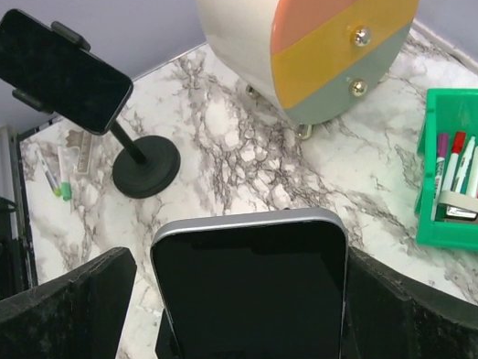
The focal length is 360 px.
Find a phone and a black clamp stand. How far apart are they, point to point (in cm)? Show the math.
Phone: at (25, 54), depth: about 35.9 cm
Black clamp stand: at (147, 165), depth: about 54.8 cm
Offset in the image plane: about 11.6 cm
Depth offset = 54.8 - 35.9 = 18.9 cm
Distance = sqrt(offset in the image plane^2 + depth offset^2) = sqrt(11.6^2 + 18.9^2) = 22.2 cm
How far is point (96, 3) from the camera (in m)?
0.607
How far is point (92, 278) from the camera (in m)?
0.110
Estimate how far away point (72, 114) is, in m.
0.364
